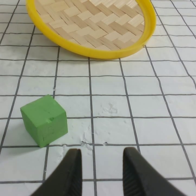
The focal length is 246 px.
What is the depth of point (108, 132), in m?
0.28
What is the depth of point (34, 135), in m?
0.26
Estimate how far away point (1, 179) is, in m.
0.23
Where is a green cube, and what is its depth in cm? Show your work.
Location: (45, 120)
Edge pixels: (34, 101), (57, 138)
Size in the image = √((57 - 34)² + (138 - 101)²) = 44 px
True size ≈ 4.7 cm
Depth = focal length · true size / size in the image = 246 · 4.7 / 44 = 26.3 cm
